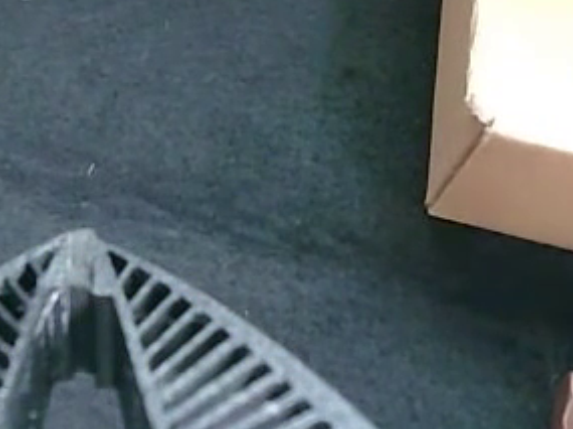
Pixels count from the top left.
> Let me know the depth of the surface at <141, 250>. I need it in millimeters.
218
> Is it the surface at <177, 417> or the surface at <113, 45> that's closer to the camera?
surface at <177, 417>
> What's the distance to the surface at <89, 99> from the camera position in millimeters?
236
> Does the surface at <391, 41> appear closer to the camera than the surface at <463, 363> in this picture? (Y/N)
N.
